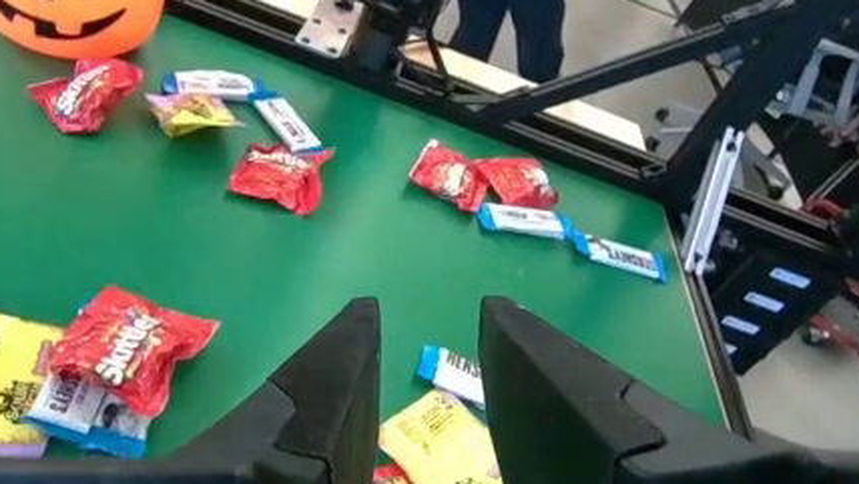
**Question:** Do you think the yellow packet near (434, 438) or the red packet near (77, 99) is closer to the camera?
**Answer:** The yellow packet

